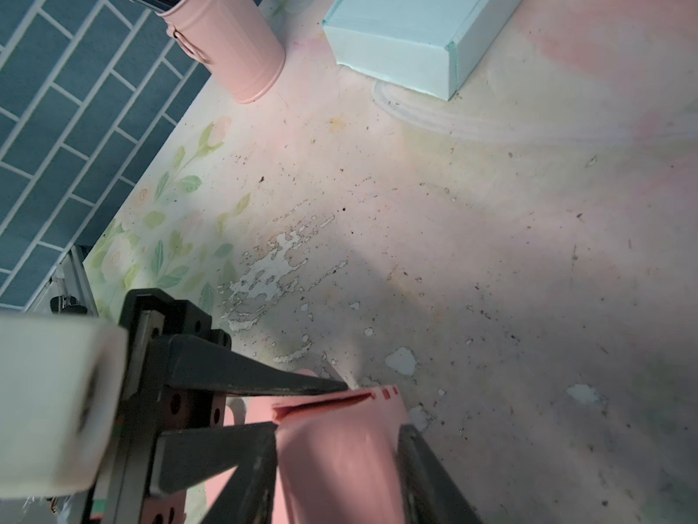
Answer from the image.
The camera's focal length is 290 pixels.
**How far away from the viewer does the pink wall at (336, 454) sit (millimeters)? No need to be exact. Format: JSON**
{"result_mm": 105}

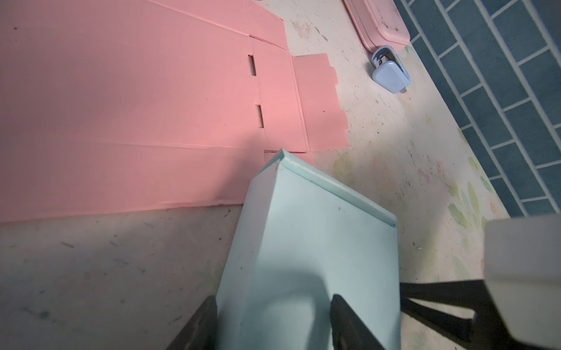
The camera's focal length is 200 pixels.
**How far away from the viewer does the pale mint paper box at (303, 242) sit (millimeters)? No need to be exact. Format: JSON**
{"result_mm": 103}

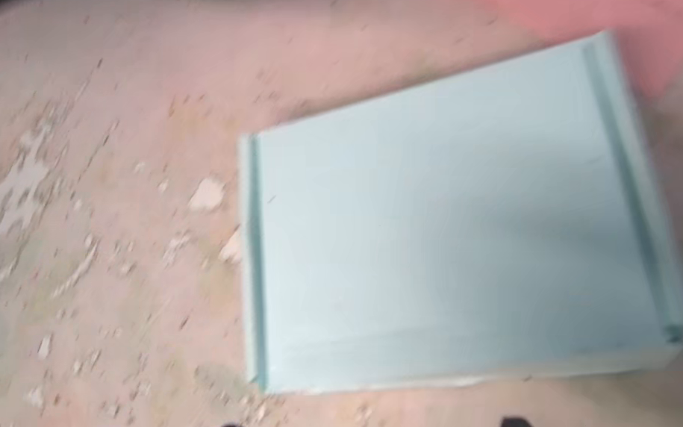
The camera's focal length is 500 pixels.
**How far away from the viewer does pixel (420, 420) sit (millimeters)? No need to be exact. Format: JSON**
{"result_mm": 218}

